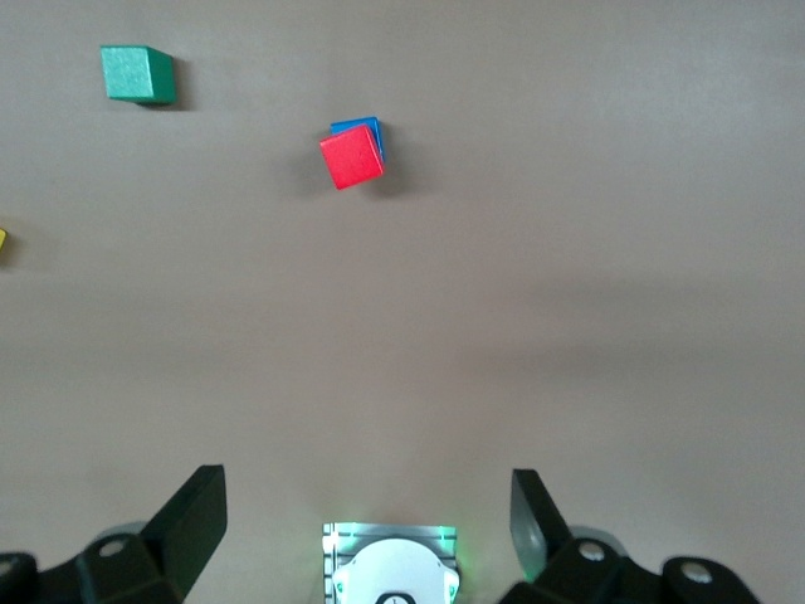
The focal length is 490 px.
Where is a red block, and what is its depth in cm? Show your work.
Location: (351, 157)
Edges: (343, 132), (361, 182)
Apparent span = √((361 − 343)² + (182 − 132)²) = 53 px
Actual span ≈ 4.9 cm
Distance from the camera = focal length × actual span ÷ apparent span = 490 × 4.9 ÷ 53 = 45.3 cm
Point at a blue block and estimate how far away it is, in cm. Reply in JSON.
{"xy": [342, 127], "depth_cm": 50.9}
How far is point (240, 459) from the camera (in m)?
0.674
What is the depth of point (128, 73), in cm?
48.6
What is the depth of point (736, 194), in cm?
56.8
